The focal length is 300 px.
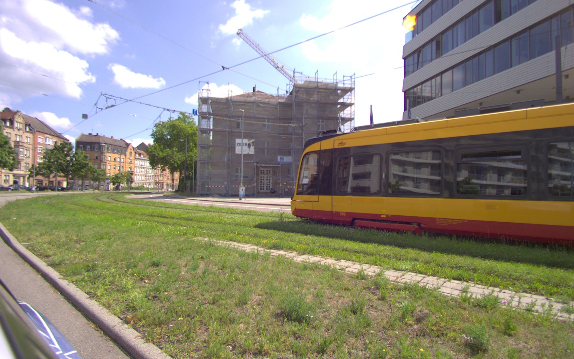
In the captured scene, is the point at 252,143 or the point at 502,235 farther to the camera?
the point at 252,143

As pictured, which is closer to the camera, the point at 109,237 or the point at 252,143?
the point at 109,237

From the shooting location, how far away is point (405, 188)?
8.56 m

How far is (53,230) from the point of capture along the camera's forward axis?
9426 millimetres

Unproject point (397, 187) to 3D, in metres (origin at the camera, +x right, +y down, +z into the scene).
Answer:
(3.98, 0.30, 10.36)

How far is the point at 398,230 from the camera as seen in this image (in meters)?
8.68

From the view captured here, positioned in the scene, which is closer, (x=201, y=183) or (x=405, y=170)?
(x=405, y=170)

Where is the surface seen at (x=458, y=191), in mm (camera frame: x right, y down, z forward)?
(4762, 354, 8076)

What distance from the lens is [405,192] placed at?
28.2 feet

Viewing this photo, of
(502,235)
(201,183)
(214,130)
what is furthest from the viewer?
(201,183)

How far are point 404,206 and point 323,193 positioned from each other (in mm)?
3128

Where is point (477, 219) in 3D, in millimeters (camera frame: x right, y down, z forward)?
(4803, 992, 7361)

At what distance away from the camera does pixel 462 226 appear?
7607 mm

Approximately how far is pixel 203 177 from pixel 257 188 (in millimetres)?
7337

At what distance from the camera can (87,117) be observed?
759 inches

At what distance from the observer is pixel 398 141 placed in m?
8.70

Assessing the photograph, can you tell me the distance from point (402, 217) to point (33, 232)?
1074 centimetres

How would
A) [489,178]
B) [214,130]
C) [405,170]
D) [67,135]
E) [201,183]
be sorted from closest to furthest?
[489,178] < [405,170] < [67,135] < [214,130] < [201,183]

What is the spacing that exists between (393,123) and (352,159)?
1.65 meters

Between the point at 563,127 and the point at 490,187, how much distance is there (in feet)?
5.97

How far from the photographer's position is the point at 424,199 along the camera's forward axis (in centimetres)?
820

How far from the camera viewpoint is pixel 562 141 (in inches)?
256

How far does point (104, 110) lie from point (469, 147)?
692 inches
